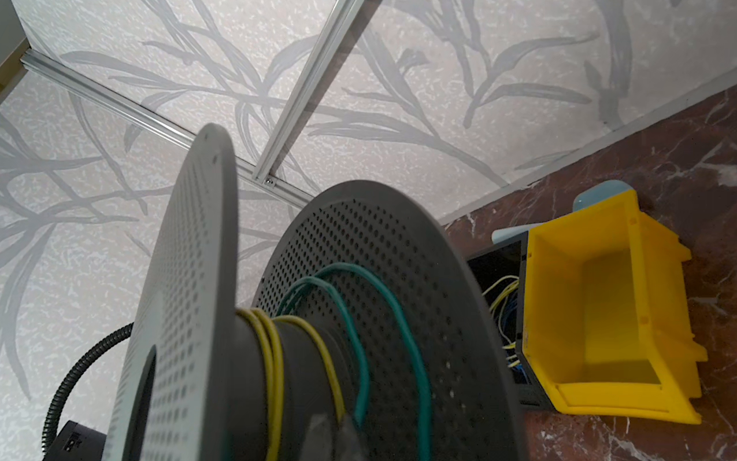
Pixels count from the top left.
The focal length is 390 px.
How far from the camera would you say the point at (444, 445) is?
Options: 21.0 cm | 10.2 cm
Answer: 10.2 cm
Identify the one closer to the camera: the point at (643, 157) or the point at (534, 163).
Options: the point at (534, 163) | the point at (643, 157)
Answer: the point at (643, 157)
I want the one farther from the camera, the point at (390, 250) or the point at (527, 260).
Options: the point at (390, 250) | the point at (527, 260)
Answer: the point at (527, 260)
From where this photo was taken, how far away is the point at (466, 83)?
Options: 26.8 cm | 57.9 cm | 125.2 cm
Answer: 57.9 cm
what depth is the point at (644, 170) at
Options: 24.1 cm | 49.1 cm | 99.9 cm | 11.9 cm
Answer: 49.1 cm
I'd like to know the distance between the point at (534, 163) and the point at (444, 445).
Options: 64.8 cm | 34.8 cm
Answer: 64.8 cm
